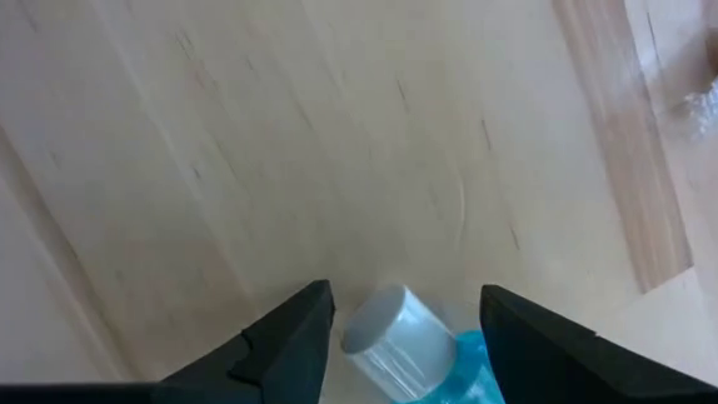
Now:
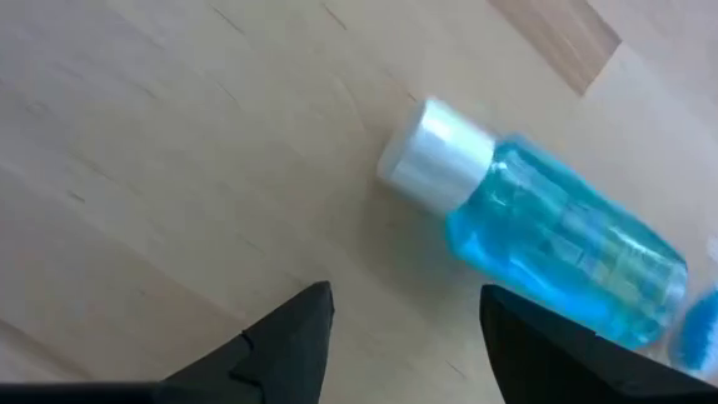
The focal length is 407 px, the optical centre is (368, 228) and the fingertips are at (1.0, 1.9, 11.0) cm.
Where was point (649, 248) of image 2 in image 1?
out of view
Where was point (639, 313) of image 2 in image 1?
out of view
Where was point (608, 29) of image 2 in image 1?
[688, 248]
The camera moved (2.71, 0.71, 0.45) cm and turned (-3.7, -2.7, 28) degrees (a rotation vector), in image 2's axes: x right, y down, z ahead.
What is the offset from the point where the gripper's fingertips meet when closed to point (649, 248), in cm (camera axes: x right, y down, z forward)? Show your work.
Same point in image 1: out of view, so can't triangulate
Depth by eye: about 10.3 cm
Right of the camera = (x - centre x) * depth / focal length = (649 - 368) * 10.3 / 407 = 7.1 cm
Down from the camera = (y - centre y) * depth / focal length = (248 - 228) * 10.3 / 407 = 0.5 cm
Offset = (right, down, depth) - fingertips = (7.1, 0.5, 10.3) - (1.0, 1.9, 11.0) = (6.1, -1.4, -0.7) cm
If I closed now, would that point be between the fingertips? no
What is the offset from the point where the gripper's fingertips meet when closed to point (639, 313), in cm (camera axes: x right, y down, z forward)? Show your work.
Same point in image 1: out of view, so can't triangulate
Depth by eye: about 10.2 cm
Right of the camera = (x - centre x) * depth / focal length = (639 - 368) * 10.2 / 407 = 6.8 cm
Down from the camera = (y - centre y) * depth / focal length = (313 - 228) * 10.2 / 407 = 2.1 cm
Offset = (right, down, depth) - fingertips = (6.8, 2.1, 10.2) - (1.0, 1.9, 11.0) = (5.8, 0.2, -0.8) cm
If I closed now, would that point be between the fingertips? no
